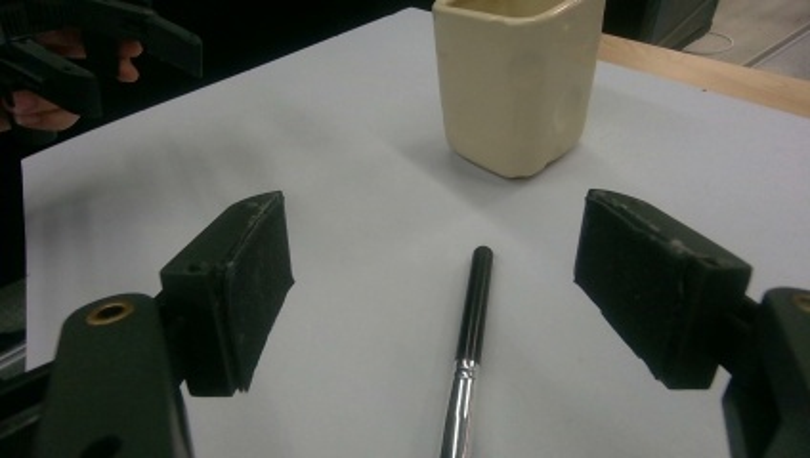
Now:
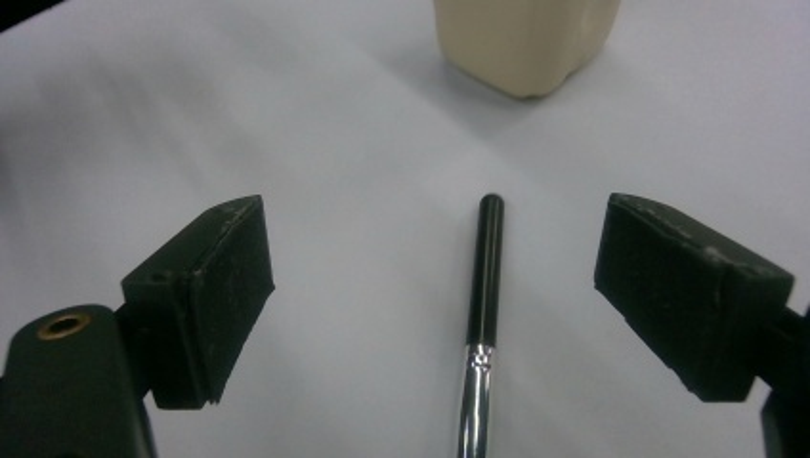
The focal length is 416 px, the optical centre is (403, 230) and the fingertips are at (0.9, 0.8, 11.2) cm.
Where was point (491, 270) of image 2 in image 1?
[480, 301]
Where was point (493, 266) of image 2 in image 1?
[482, 299]
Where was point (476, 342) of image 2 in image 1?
[462, 357]
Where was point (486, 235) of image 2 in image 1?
[476, 277]
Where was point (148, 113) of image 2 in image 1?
[207, 180]
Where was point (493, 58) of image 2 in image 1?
[487, 145]
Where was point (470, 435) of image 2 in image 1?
[453, 434]
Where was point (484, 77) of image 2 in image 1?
[481, 162]
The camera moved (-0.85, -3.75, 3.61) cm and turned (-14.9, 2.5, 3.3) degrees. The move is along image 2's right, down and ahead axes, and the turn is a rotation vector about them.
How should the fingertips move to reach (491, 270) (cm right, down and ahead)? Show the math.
In image 1: (480, 301)
Lens distortion: small
Without the rotation = (480, 301) rotated by (14.9, -2.5, -3.3) degrees = (461, 188)
Shift in y = 188 - 270 = -82 px
Pixels from centre = 188 - 230 = -42 px
Depth = (focal length · move down - pixels from centre · move ahead) / shift = (416 · (-3.75) - (-42) · 3.61) / (-82) = (-1560 - (-151.62)) / (-82) = -1408.38 / (-82) = 17.2 cm
Right of the camera = (x - centre x) · depth / focal length = (491 - 403) · 17.2 / 416 = 3.6 cm
Down from the camera = (y - centre y) · depth / focal length = (270 - 230) · 17.2 / 416 = 1.7 cm
From the fingertips = (right, down, depth) - fingertips = (3.6, 1.7, 17.2) - (0.9, 0.8, 11.2) = (2.7, 0.9, 6.0) cm
If I closed now, would that point be between the fingertips? no
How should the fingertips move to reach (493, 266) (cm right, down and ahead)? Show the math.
In image 1: (482, 299)
Lens distortion: small
Without the rotation = (482, 299) rotated by (14.9, -2.5, -3.3) degrees = (463, 186)
Shift in y = 186 - 266 = -80 px
Pixels from centre = 186 - 230 = -44 px
Depth = (focal length · move down - pixels from centre · move ahead) / shift = (416 · (-3.75) - (-44) · 3.61) / (-80) = (-1560 - (-158.84)) / (-80) = -1401.16 / (-80) = 17.5 cm
Right of the camera = (x - centre x) · depth / focal length = (493 - 403) · 17.5 / 416 = 3.8 cm
Down from the camera = (y - centre y) · depth / focal length = (266 - 230) · 17.5 / 416 = 1.5 cm
From the fingertips = (right, down, depth) - fingertips = (3.8, 1.5, 17.5) - (0.9, 0.8, 11.2) = (2.9, 0.7, 6.3) cm
If I closed now, would that point be between the fingertips? no
